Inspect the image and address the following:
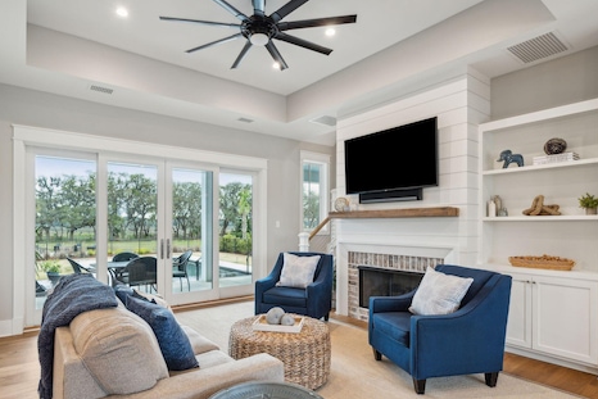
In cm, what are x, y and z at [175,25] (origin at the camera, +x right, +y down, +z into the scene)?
(-125, -173, 367)

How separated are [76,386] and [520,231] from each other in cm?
404

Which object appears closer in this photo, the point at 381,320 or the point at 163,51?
the point at 381,320

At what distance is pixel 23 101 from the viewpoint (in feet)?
13.3

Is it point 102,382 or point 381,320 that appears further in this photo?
point 381,320

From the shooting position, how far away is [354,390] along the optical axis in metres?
2.59

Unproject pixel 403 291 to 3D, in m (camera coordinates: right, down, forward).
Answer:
(1.25, 1.12, 4.33)

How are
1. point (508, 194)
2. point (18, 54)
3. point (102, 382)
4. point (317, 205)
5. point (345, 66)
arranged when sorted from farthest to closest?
point (317, 205)
point (345, 66)
point (508, 194)
point (18, 54)
point (102, 382)

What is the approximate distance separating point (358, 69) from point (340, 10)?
1114 mm

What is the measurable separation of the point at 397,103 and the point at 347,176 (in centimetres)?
106

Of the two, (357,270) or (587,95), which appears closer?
(587,95)

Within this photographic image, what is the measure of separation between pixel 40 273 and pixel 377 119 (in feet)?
14.9

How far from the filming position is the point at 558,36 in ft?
10.8

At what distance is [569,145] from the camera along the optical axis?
3.56 metres

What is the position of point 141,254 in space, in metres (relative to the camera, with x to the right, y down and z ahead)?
(-2.17, 0.77, 4.81)

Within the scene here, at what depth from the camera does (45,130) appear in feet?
13.6

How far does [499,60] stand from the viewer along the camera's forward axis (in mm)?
3733

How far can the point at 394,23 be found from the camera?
378 centimetres

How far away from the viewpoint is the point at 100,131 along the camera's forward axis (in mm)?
4547

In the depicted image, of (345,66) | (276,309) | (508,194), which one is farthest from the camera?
(345,66)

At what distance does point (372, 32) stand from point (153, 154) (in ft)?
10.3

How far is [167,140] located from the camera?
509 centimetres

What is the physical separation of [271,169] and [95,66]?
9.85ft
